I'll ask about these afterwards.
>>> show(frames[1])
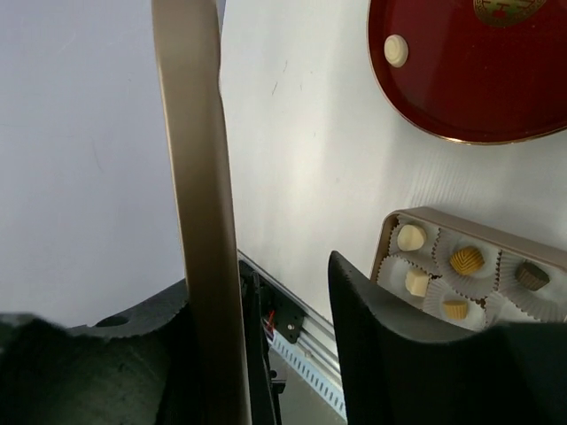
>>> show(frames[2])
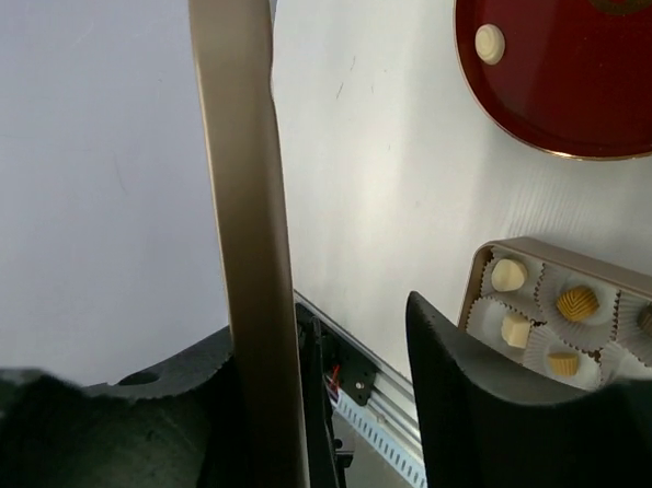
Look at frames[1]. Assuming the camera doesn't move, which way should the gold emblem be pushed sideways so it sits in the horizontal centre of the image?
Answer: left
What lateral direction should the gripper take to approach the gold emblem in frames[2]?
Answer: right
